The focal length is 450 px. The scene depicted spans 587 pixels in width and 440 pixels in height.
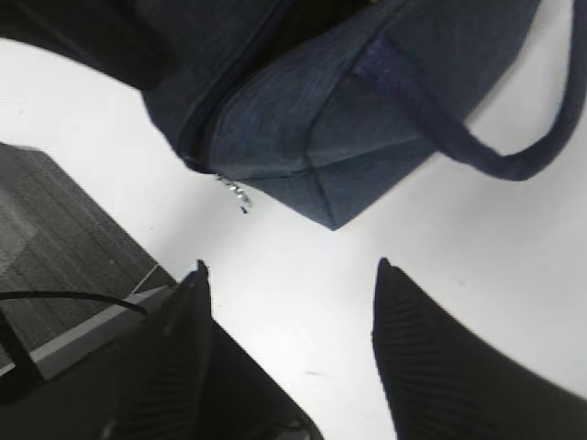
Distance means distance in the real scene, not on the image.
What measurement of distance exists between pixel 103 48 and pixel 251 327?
0.229 meters

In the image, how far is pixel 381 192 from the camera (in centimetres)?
32.5

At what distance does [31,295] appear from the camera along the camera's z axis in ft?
1.265

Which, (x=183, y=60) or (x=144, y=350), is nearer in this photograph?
(x=144, y=350)

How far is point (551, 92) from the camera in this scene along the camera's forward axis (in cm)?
32.6

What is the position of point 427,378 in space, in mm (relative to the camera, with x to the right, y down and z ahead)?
(24, 31, 81)

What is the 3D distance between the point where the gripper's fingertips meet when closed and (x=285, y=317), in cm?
22.5

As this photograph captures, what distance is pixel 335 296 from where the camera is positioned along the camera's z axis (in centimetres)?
33.3

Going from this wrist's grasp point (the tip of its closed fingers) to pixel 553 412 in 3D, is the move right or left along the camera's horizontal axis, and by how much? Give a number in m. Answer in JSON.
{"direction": "right", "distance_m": 0.036}

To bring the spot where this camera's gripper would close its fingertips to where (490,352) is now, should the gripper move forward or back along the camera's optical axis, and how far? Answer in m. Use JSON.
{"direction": "back", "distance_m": 0.041}

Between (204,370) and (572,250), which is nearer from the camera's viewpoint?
(204,370)

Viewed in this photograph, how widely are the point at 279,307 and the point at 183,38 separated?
211mm

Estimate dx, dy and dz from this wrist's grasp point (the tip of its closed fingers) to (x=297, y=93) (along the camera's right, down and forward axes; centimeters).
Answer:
(0.2, -7.1, 6.7)

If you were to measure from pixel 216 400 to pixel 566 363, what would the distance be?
24.2 cm

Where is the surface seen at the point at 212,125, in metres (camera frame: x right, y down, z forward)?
(-0.039, -0.037, 0.210)

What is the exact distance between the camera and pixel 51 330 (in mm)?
1211

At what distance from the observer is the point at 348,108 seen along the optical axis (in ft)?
0.635

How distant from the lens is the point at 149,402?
0.073 metres

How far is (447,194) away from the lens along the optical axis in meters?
0.329

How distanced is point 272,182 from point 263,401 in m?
0.170

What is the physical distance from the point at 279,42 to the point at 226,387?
9.97 inches

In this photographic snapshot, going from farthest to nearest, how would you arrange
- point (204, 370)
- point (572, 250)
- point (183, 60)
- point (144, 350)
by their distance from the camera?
point (572, 250) > point (183, 60) > point (204, 370) > point (144, 350)

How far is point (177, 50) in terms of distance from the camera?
200 mm

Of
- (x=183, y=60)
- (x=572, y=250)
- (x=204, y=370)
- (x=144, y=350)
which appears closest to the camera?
(x=144, y=350)

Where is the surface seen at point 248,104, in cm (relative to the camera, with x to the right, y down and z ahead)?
(-2.1, -4.4, 19.9)

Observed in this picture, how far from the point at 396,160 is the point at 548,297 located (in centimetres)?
13.8
